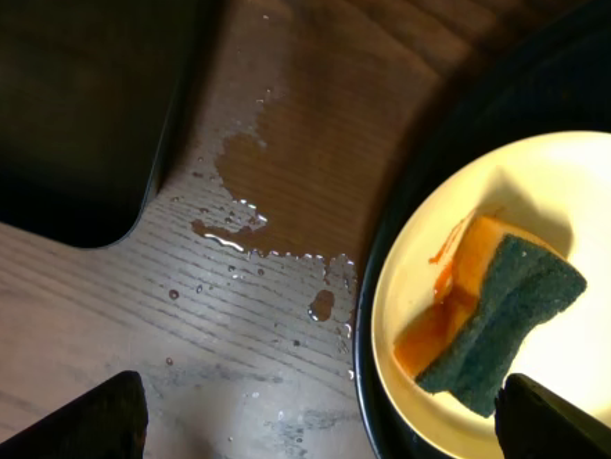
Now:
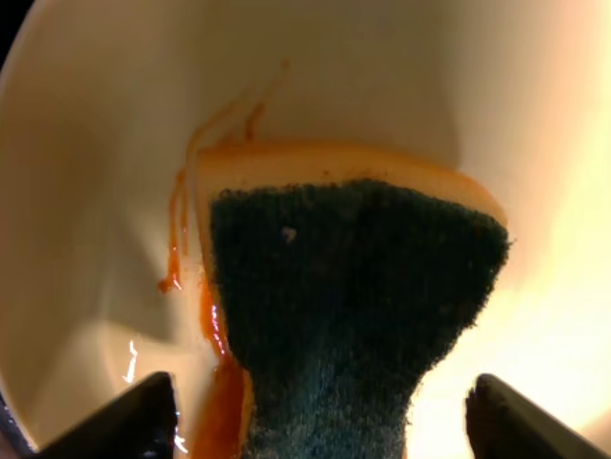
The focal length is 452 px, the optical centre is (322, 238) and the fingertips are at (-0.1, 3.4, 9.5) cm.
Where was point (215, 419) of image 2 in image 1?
[427, 326]
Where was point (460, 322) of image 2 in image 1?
[560, 308]
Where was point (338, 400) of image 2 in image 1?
[496, 326]
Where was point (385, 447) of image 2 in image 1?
[512, 348]
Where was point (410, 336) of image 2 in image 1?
[540, 307]
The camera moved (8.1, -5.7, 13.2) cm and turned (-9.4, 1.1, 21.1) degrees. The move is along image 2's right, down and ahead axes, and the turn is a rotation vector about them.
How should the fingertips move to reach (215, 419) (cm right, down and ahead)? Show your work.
In image 1: (427, 326)
Lens distortion: small
With the camera's turn undone = (427, 326) rotated by (9.4, -1.1, -21.1) degrees = (428, 211)
Parallax in x = 428 − 215 = 213 px
Pixels from centre = 428 − 322 = 106 px
Depth = (focal length × move right − pixels from centre × move ahead) / parallax = (452 × 8.1 − 106 × 13.2) / 213 = (3661.2 − 1399.2) / 213 = 2262 / 213 = 10.6 cm
Right of the camera = (x − centre x) × depth / focal length = (215 − 322) × 10.6 / 452 = -2.5 cm
Down from the camera = (y − centre y) × depth / focal length = (419 − 238) × 10.6 / 452 = 4.2 cm
From the fingertips = (right, down, depth) − fingertips = (-2.5, 4.2, 10.6) − (-0.1, 3.4, 9.5) = (-2.4, 0.8, 1.1) cm
Between the fingers? maybe
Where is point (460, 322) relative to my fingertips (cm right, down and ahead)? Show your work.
In image 1: (560, 308)
Lens distortion: small
With the camera's turn undone = (560, 308) rotated by (9.4, -1.1, -21.1) degrees = (546, 147)
Parallax in y = 147 − 322 = -175 px
Pixels from centre = 147 − 238 = -91 px
Depth = (focal length × move down − pixels from centre × move ahead) / parallax = (452 × (-5.7) − (-91) × 13.2) / (-175) = (-2576.4 − (-1201.2)) / (-175) = -1375.2 / (-175) = 7.9 cm
Right of the camera = (x − centre x) × depth / focal length = (460 − 322) × 7.9 / 452 = 2.4 cm
Down from the camera = (y − centre y) × depth / focal length = (322 − 238) × 7.9 / 452 = 1.5 cm
From the fingertips = (right, down, depth) − fingertips = (2.4, 1.5, 7.9) − (-0.1, 3.4, 9.5) = (2.5, -1.9, -1.6) cm
Between the fingers? no
